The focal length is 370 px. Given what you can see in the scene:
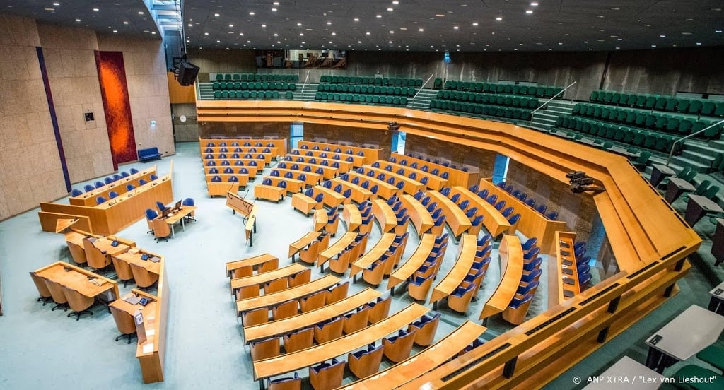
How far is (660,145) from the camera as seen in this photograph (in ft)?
30.0

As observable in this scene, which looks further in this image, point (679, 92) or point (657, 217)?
point (679, 92)

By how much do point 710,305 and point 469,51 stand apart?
15804 millimetres

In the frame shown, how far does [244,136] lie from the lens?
60.3 feet

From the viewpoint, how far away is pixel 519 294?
21.5 feet

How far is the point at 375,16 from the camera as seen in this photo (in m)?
8.84

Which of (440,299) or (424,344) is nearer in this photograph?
(424,344)

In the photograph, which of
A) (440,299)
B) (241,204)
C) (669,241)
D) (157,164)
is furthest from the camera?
(157,164)

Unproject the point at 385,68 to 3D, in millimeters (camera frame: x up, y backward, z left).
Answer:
(7085, -20797, -1330)

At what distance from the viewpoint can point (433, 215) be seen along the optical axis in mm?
10125

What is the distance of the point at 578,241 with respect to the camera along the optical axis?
29.9 feet

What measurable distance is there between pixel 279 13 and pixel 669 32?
898cm

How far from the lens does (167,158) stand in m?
17.2

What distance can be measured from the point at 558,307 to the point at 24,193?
13.8 meters

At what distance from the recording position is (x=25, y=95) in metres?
10.5

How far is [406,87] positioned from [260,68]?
9.01 metres

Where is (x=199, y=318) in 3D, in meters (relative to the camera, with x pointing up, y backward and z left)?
(-2.21, -6.60, 2.90)

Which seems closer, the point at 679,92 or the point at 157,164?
the point at 679,92

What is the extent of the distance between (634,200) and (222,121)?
16073 millimetres

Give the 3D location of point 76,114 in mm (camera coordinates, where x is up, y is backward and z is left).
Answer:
(2840, -13109, 10120)

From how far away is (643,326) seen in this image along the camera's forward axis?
374 centimetres

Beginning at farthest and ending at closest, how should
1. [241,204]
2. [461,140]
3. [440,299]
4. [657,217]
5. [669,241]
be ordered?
[461,140]
[241,204]
[440,299]
[657,217]
[669,241]

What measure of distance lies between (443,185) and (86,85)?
13.2 meters
